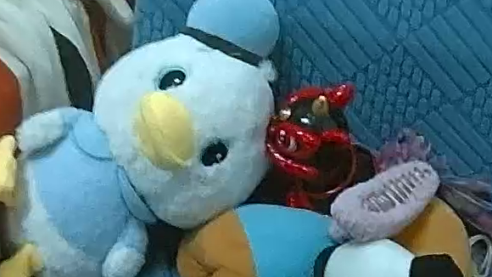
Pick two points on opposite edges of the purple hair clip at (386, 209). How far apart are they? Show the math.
True size ≈ 4.2 cm
Endpoints: (371, 179), (399, 233)
Size in pixels = √((399 - 371)² + (233 - 179)²) = 61 px
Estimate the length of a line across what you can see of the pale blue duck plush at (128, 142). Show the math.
True size ≈ 12.1 cm
Endpoints: (95, 95), (189, 228)
Size in pixels = √((189 - 95)² + (228 - 95)²) = 163 px
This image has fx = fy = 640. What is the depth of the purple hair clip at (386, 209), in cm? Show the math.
Depth = focal length · true size / size in pixels = 640 · 4.2 / 61 = 44.1 cm
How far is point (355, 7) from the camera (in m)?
0.493
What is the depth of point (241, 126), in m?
0.441
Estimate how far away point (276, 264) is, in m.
0.450
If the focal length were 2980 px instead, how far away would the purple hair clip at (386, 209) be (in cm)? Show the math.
Depth = focal length · true size / size in pixels = 2980 · 4.2 / 61 = 205.2 cm
